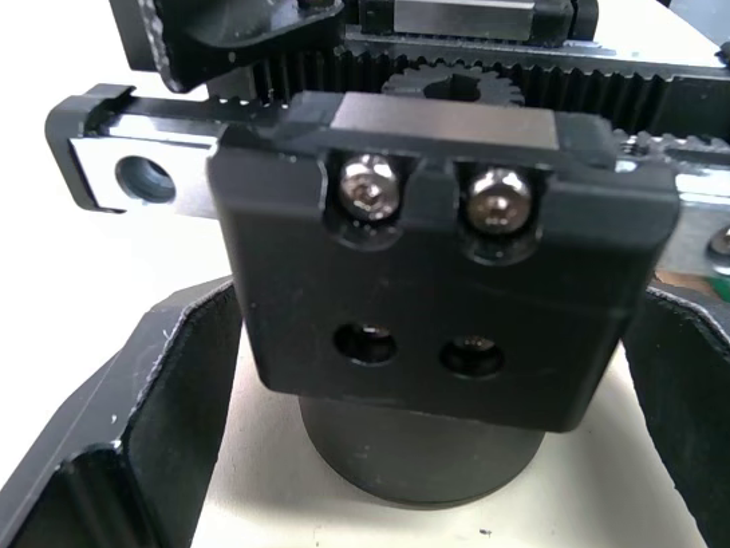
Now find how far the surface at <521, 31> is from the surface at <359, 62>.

0.022 meters.

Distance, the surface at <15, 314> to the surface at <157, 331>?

0.067 meters.

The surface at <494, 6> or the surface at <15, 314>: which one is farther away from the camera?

The surface at <15, 314>.

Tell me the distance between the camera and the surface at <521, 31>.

0.068 meters.

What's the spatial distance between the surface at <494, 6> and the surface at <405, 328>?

0.044 meters.

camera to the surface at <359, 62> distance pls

0.069 meters.

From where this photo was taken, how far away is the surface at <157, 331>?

0.069 meters.

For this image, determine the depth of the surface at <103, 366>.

0.067 meters.

